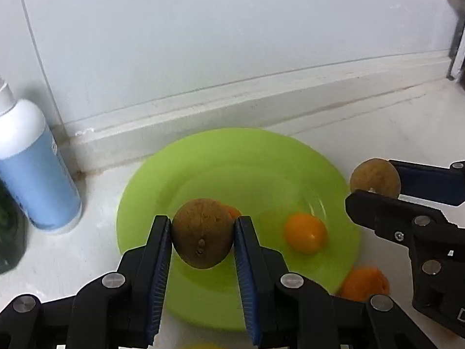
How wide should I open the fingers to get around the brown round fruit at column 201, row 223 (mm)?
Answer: The brown round fruit at column 201, row 223: about 23 mm.
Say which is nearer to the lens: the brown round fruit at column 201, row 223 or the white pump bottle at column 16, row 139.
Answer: Pretty sure it's the brown round fruit.
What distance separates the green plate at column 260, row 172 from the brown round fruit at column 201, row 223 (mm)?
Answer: I'd say 206 mm.
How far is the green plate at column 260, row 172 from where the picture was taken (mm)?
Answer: Around 306 mm.
